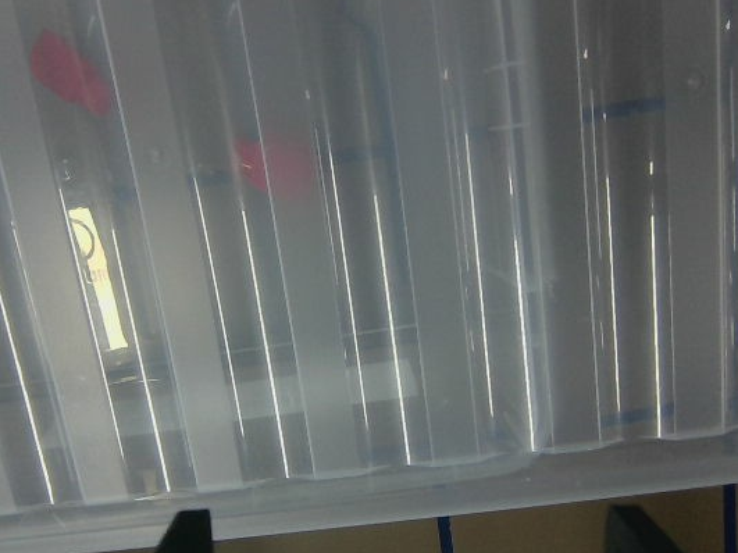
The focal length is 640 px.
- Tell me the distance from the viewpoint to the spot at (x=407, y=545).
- 53.6 cm
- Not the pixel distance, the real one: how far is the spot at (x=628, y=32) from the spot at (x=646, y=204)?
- 12.3 cm
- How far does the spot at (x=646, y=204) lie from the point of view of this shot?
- 48.0 cm
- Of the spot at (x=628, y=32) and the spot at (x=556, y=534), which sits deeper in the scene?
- the spot at (x=556, y=534)
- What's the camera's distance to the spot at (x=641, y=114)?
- 46.7 cm
